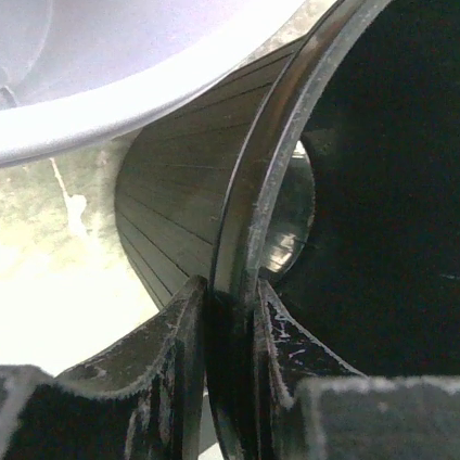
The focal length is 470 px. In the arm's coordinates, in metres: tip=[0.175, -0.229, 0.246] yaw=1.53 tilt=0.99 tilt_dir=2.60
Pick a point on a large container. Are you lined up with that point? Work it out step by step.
Large container: pixel (430, 168)
Spot straight below the gripper: (49, 236)
Error right in the picture ≈ 0.174 m
Error up in the picture ≈ 0.049 m
Picture right, in the arm's axes = (cos(yaw), sin(yaw)) = (cos(1.53), sin(1.53)) = (0.041, 0.999)
Picture up, in the arm's axes = (-sin(yaw), cos(yaw)) = (-0.999, 0.041)
Move = error right × picture right + error up × picture up = 0.174 × (0.041, 0.999) + 0.049 × (-0.999, 0.041) = (-0.042, 0.176) m
Goal = tip + move = (0.175, -0.229) + (-0.042, 0.176) = (0.133, -0.053) m
Distance to move = √((-0.042)² + 0.176²) = 0.181 m
Lined up (within 0.02 m)? 0.181 ≥ 0.02, so no
